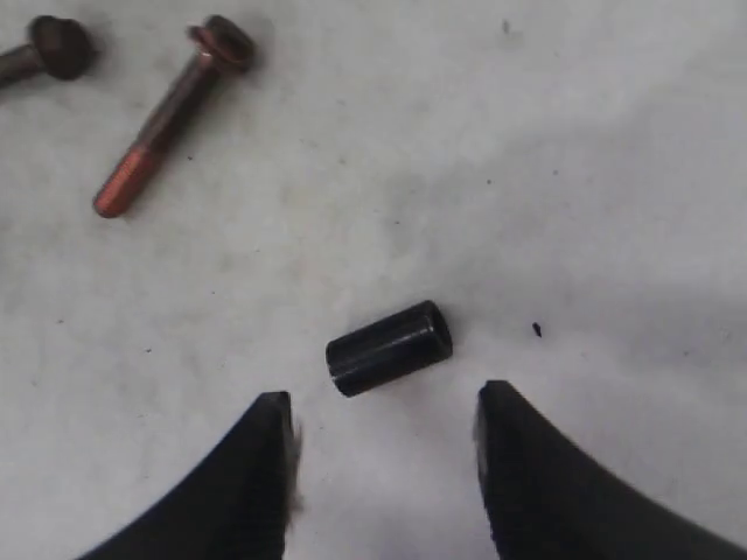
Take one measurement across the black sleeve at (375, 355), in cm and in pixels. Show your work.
Actual size ~ 3.3 cm
Edges: (331, 374), (447, 325)
Size in pixels = sqrt((447 - 331)**2 + (374 - 325)**2) = 126 px
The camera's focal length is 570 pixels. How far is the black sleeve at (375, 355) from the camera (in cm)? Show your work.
Depth = focal length * actual size / size in pixels = 570 * 3.3 / 126 = 14.9 cm
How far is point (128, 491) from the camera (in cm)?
18.6
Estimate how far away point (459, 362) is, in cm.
15.5
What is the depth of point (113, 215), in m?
0.169
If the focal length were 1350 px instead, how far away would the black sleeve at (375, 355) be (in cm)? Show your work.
Depth = focal length * actual size / size in pixels = 1350 * 3.3 / 126 = 35.4 cm
